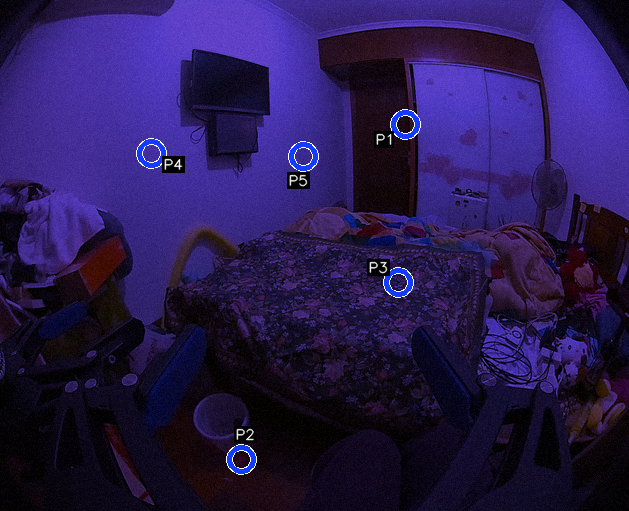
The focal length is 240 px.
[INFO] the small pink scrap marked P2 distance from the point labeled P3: 0.8 meters
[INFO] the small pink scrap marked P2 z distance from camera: 0.6 meters
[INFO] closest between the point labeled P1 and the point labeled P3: The point labeled P3
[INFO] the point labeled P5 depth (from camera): 2.2 meters
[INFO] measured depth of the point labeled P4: 1.0 meters
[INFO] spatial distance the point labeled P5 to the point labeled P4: 1.5 meters
